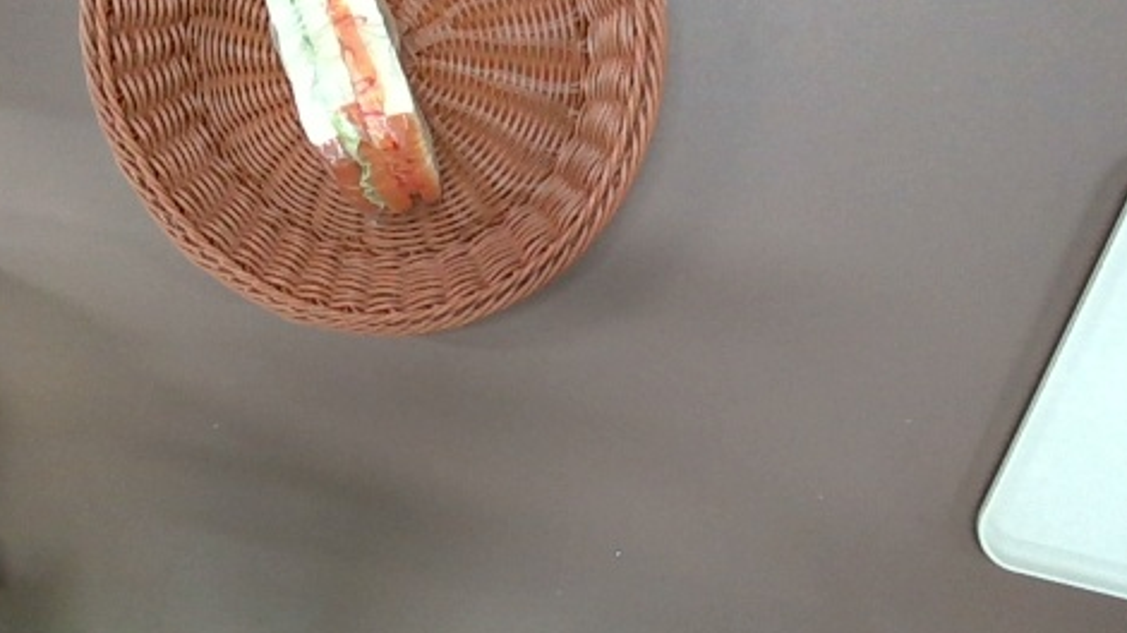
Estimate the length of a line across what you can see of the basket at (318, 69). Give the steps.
Actual span ≈ 29.2 cm
Edge pixels: (87, 69), (663, 69)
Apparent span = 663 - 87 = 576 px
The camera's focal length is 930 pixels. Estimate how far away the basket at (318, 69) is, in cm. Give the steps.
Depth = focal length × actual span / apparent span = 930 × 29.2 / 576 = 47.1 cm
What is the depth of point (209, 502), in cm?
63.2
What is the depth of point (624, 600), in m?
0.63
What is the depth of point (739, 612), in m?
0.62
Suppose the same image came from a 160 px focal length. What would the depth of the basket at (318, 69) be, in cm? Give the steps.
Depth = focal length × actual span / apparent span = 160 × 29.2 / 576 = 8.1 cm
